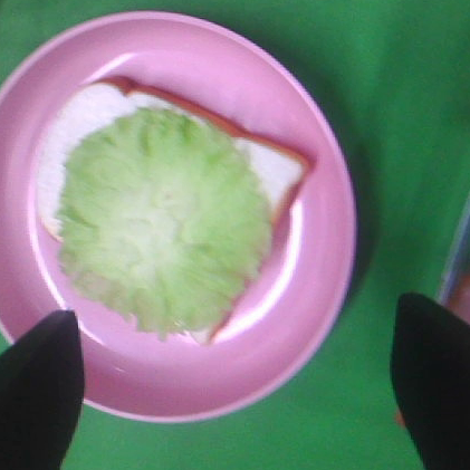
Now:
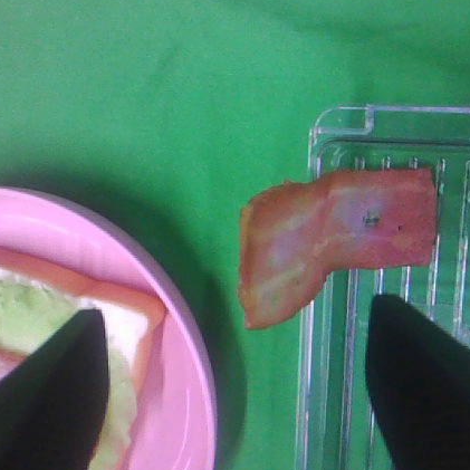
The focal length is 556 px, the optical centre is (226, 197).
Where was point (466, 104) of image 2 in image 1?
out of view
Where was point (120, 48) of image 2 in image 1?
out of view
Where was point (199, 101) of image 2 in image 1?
out of view
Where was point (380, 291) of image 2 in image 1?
out of view
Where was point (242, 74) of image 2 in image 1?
out of view
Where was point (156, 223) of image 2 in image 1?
[314, 88]
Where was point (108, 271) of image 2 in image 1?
[260, 126]
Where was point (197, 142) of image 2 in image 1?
[375, 11]
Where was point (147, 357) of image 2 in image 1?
[288, 210]
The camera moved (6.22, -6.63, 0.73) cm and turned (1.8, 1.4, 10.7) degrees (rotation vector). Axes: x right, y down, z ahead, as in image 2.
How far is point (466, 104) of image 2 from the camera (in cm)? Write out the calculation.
Match in image 1: out of view, so can't triangulate
Estimated depth ≈ 23.8 cm
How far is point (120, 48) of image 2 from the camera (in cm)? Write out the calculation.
Match in image 1: out of view, so can't triangulate
Estimated depth ≈ 27.2 cm
